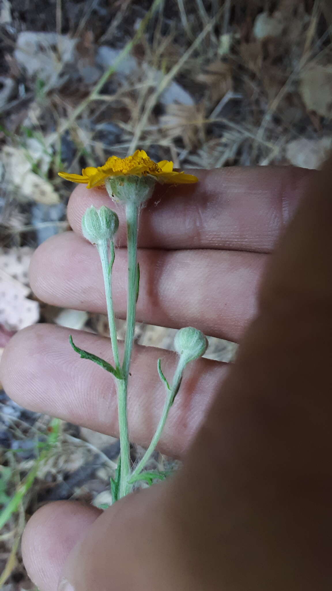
[request] Tell me the distance from the viewpoint to the woolly sunflower plant. Measure in meters. Round it. Format: JSON
[reply] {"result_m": 0.12}
[request] Seen from the camera, which is farther off, the surface at (82, 413) or the woolly flower stem at (162, 419)? Format: JSON
[reply] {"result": "surface at (82, 413)"}
[request] Of the two, the surface at (295, 247) and the surface at (92, 267), which one is farther back? Format: JSON
[reply] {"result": "surface at (92, 267)"}
[request] Give the depth of the surface at (322, 212) relative to the camera. Measure in meters. Round it. Format: JSON
[reply] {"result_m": 0.08}
[request] Estimate how far the surface at (92, 267) lies from the surface at (82, 413) in the physical scene. Measure in meters. Round it. Format: JSON
[reply] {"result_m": 0.03}
